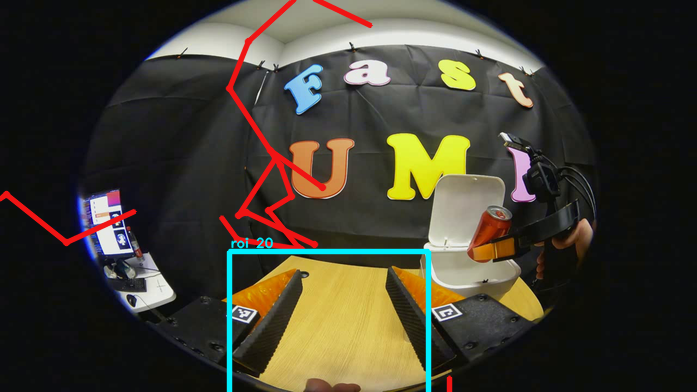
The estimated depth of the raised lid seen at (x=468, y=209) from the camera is 314 mm.
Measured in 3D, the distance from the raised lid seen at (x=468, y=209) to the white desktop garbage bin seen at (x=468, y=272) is 202 mm.
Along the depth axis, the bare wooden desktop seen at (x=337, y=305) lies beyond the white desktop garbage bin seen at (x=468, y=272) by 130 mm.
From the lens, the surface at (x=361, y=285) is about 575 mm away.
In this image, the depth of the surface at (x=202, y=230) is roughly 567 mm.
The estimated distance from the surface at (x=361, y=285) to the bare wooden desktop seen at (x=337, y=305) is 144 mm.
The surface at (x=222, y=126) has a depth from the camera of 640 mm.
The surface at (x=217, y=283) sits 570 mm from the camera.
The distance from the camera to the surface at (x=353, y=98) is 630 mm.
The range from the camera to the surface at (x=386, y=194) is 662 mm.
